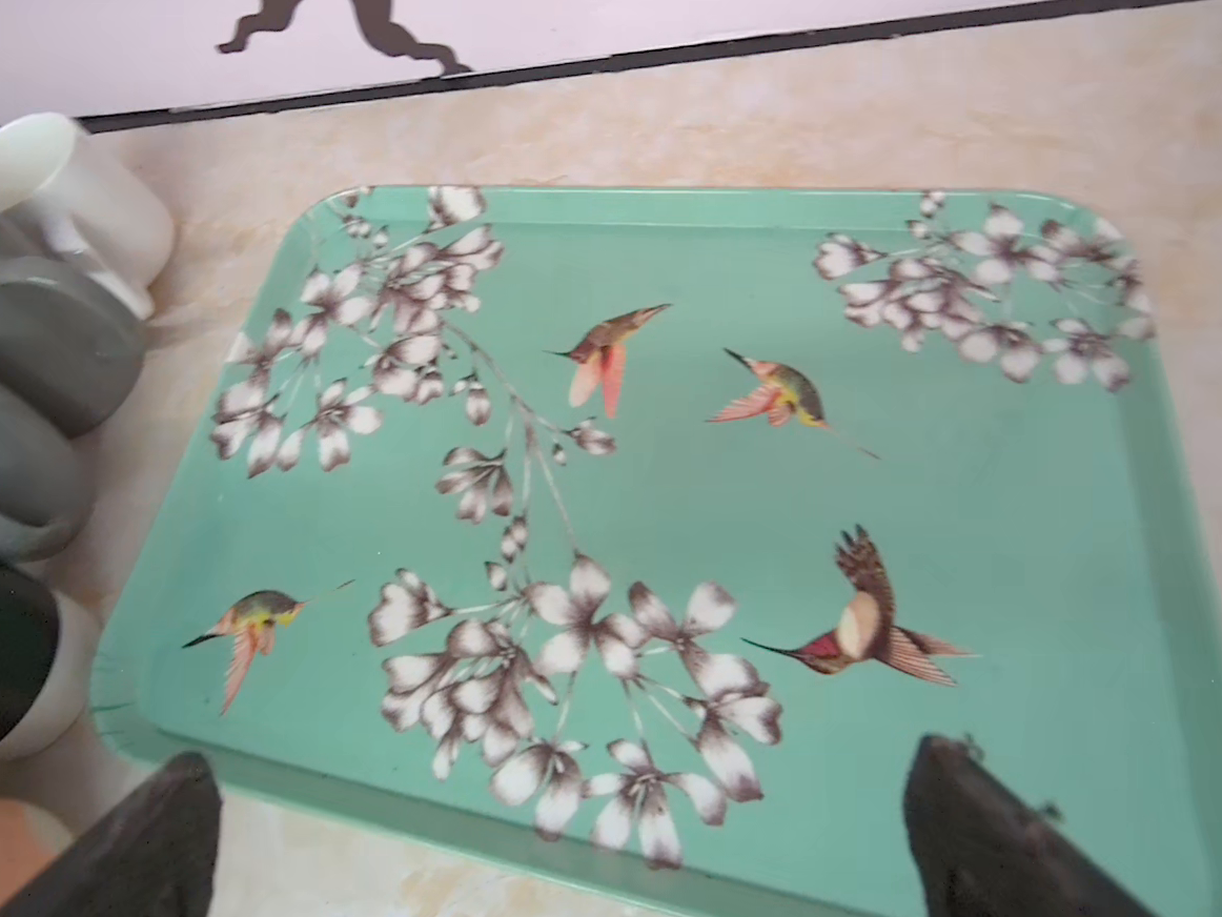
Q1. Please estimate the real-world length of the tray, taking its longest visible dimension. Give it in m.
A1. The object referred to as the tray is roughly 0.463 metres long.

Q2. Measure the width of the tray from the image. Give it in m.
A2. The true width of the tray is 0.316 metres.

Q3. Camera-to-handle near (65,237) range? Give it in m.
A3. The handle near (65,237) appears at a camera distance of 0.393 metres.

